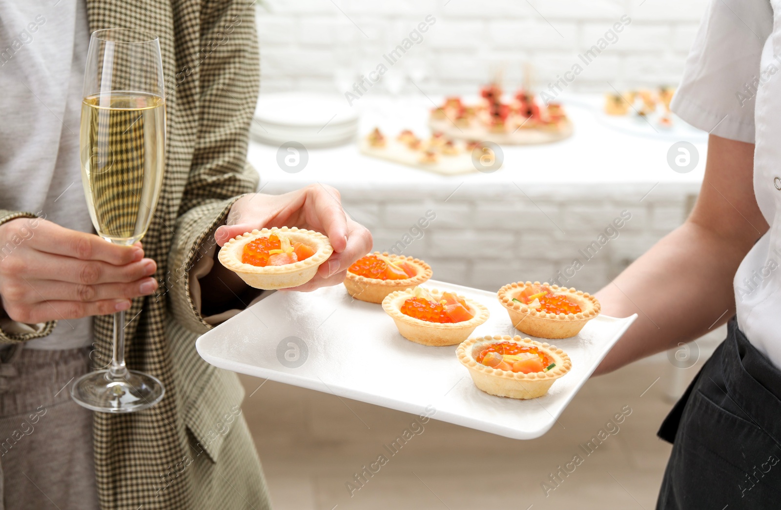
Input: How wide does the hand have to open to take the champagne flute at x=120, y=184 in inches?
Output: 2.0 in
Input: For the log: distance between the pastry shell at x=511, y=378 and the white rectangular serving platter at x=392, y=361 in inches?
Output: 3.3 in
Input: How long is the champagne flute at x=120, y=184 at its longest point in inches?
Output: 9.6 in
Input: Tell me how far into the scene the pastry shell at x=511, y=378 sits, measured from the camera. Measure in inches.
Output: 27.1 in
